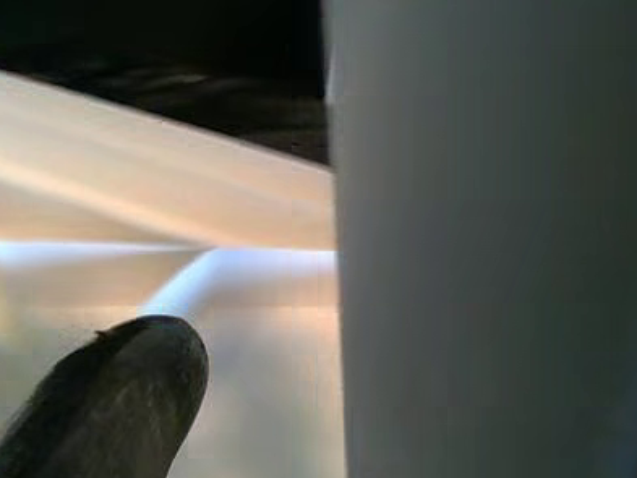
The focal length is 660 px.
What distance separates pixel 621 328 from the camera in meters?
0.038

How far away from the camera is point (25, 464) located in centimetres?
6.4

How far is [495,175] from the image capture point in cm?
6.0

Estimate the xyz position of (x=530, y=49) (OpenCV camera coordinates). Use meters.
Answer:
(0.018, -0.016, 0.055)

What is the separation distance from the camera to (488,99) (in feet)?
0.203

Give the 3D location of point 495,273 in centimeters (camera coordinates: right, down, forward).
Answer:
(1.6, 0.3, 5.8)

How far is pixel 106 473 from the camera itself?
0.067 metres

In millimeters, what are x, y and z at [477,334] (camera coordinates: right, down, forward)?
(15, 9, 59)

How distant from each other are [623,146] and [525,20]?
2.0 centimetres

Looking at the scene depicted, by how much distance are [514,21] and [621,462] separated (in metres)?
0.037

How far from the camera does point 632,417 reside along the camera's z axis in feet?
0.125

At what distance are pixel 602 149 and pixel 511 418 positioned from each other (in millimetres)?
22

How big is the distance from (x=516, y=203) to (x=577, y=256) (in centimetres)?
1.3

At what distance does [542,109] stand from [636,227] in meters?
0.018

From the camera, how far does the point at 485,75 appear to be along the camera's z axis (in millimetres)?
63

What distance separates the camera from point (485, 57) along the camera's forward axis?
0.063 meters

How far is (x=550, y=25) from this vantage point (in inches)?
1.98
